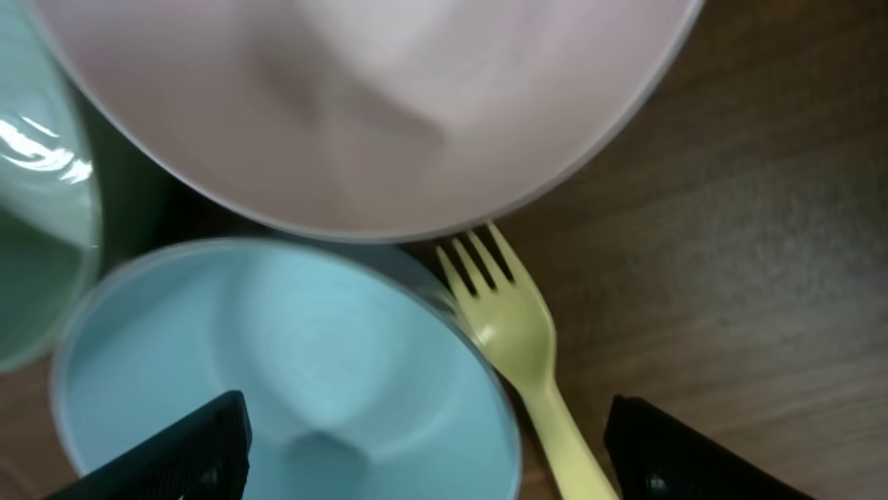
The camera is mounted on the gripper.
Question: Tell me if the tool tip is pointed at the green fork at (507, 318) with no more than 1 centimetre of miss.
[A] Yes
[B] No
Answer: [B]

